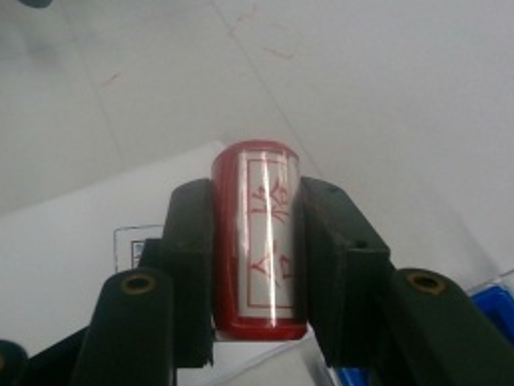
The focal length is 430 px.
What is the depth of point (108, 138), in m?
0.230
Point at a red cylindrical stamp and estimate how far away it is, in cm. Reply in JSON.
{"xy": [259, 265], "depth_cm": 8.9}
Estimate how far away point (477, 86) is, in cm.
25.7
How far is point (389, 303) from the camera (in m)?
0.070
